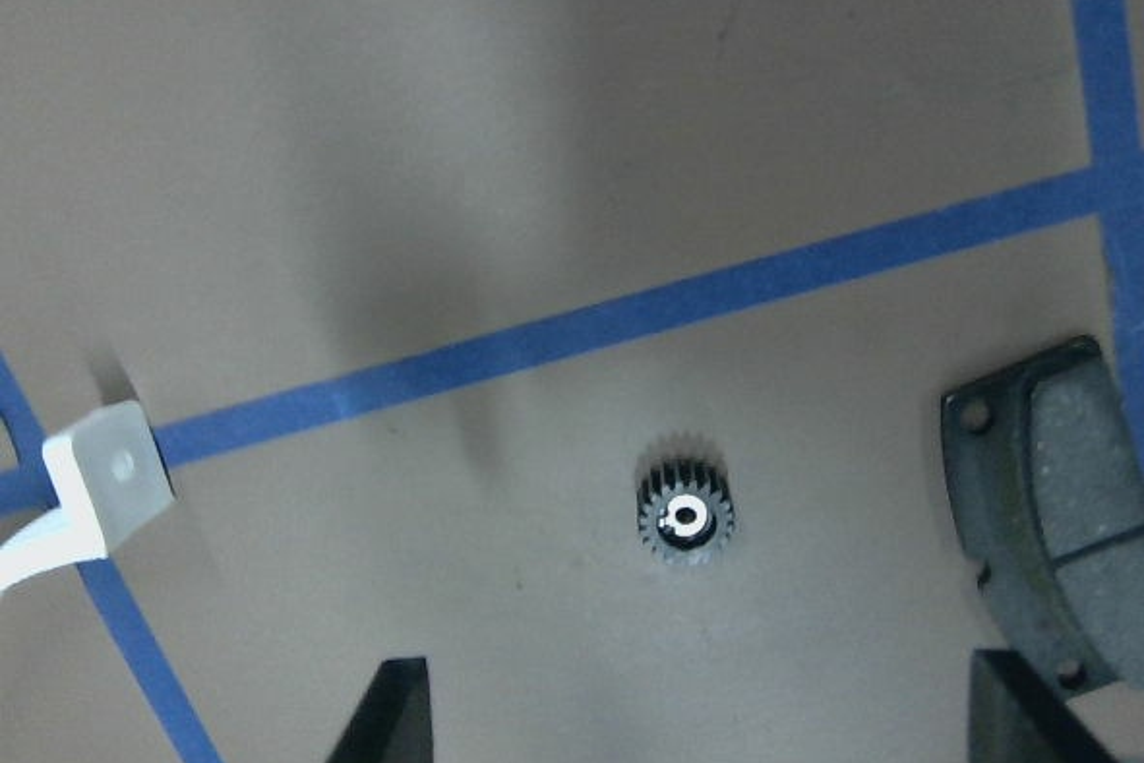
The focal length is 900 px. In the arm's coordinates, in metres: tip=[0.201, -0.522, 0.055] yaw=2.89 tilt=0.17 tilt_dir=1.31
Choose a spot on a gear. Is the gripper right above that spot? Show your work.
Gear: pixel (686, 514)
Where the gripper would land: (680, 554)
Gap right in the picture ~ 0.001 m
Gap up in the picture ~ 0.008 m
Picture right, in the arm's axes = (cos(yaw), sin(yaw)) = (cos(2.89), sin(2.89)) = (-0.969, 0.249)
Picture up, in the arm's axes = (-sin(yaw), cos(yaw)) = (-0.249, -0.969)
Move = gap right * picture right + gap up * picture up = 0.001 * (-0.969, 0.249) + 0.008 * (-0.249, -0.969) = (-0.003, -0.008) m
Goal = tip + move = (0.201, -0.522) + (-0.003, -0.008) = (0.198, -0.530) m
Distance to move = sqrt((-0.003)**2 + (-0.008)**2) = 0.009 m
Lined up (within 0.02 m)? 0.009 < 0.02, so yes
